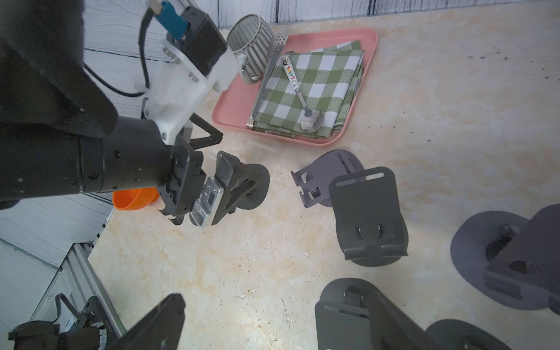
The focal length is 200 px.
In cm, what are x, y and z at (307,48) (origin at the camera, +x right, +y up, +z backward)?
(6.3, 25.9, -39.6)

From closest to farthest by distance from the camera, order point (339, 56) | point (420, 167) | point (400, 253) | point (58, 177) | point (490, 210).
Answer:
point (58, 177) → point (400, 253) → point (490, 210) → point (420, 167) → point (339, 56)

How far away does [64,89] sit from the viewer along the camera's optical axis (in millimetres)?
92

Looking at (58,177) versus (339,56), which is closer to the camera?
(58,177)

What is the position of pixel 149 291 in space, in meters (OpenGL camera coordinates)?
(-0.251, -0.195, -0.389)

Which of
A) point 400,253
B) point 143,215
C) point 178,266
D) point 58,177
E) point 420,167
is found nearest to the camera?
point 58,177

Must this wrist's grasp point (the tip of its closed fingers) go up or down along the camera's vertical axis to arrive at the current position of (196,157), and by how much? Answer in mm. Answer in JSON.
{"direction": "up", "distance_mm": 72}

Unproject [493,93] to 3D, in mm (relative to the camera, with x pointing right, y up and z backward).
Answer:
(269, 107, -242)

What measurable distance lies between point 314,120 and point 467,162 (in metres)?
0.200

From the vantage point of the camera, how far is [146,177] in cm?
15.7

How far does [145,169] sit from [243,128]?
0.911 feet

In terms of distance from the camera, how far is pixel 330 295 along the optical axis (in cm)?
25.2

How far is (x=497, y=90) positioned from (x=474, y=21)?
4.53 inches

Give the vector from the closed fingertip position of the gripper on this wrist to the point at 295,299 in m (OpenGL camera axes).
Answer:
(0.027, -0.094, -0.174)

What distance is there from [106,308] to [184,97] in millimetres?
502

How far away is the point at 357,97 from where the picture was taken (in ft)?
1.052

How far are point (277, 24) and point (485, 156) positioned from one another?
0.479m

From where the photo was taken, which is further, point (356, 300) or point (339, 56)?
point (339, 56)

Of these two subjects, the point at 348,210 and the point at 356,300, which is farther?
the point at 356,300

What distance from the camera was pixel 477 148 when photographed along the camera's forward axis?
233 millimetres

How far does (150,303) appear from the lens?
379 mm

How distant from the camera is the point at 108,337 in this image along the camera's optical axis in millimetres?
379

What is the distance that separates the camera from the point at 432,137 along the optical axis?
256mm

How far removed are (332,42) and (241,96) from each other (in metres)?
0.209

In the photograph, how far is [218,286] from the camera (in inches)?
12.87

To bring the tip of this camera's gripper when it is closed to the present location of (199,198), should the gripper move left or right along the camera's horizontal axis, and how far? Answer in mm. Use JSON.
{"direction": "left", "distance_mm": 72}

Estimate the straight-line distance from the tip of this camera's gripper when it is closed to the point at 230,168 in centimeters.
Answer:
10.4
